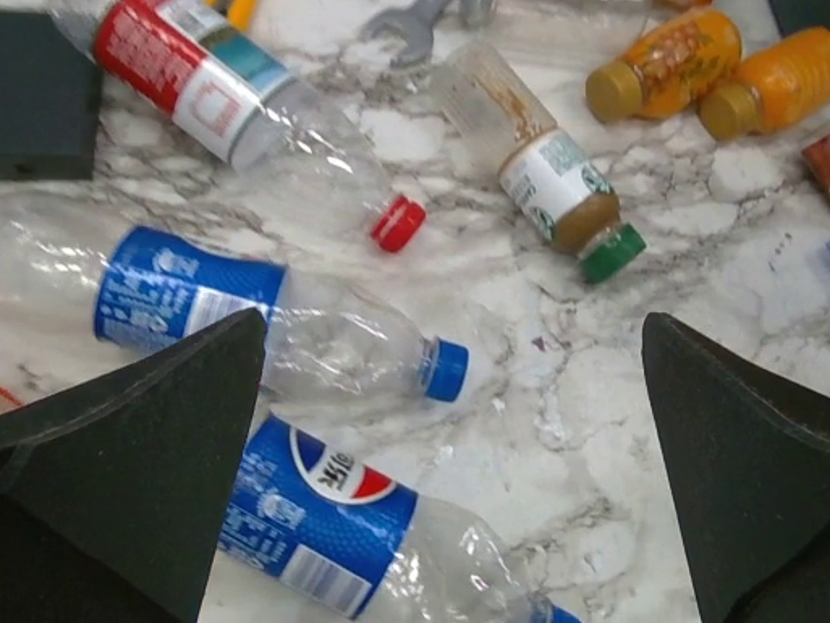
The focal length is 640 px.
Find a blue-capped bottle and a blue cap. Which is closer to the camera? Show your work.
Blue-capped bottle: pixel (49, 262), depth ≈ 27.2 cm
Blue cap: pixel (445, 369), depth ≈ 31.2 cm
Comparison: 27.2 < 31.2
Closer to the camera: blue-capped bottle
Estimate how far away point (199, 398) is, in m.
0.115
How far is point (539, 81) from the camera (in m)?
0.473
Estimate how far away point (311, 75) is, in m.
0.421
